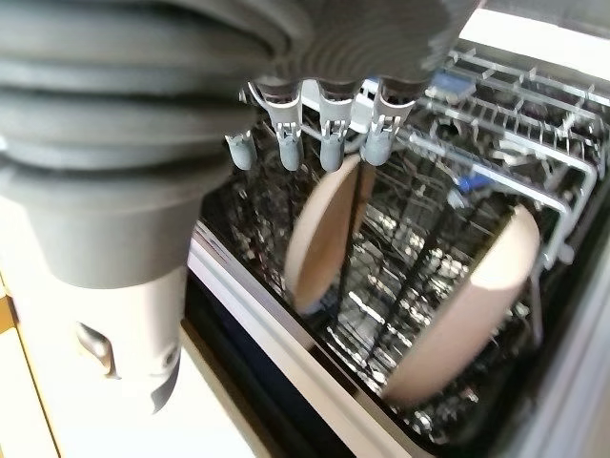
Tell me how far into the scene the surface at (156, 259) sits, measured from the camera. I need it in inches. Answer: 2.4 in.
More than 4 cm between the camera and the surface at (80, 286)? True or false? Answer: True.
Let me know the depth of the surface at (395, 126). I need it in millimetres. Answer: 135 mm.
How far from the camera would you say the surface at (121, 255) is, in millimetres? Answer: 58 mm.
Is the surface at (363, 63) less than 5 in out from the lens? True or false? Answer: True.
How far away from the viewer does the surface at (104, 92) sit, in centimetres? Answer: 4.8 cm.
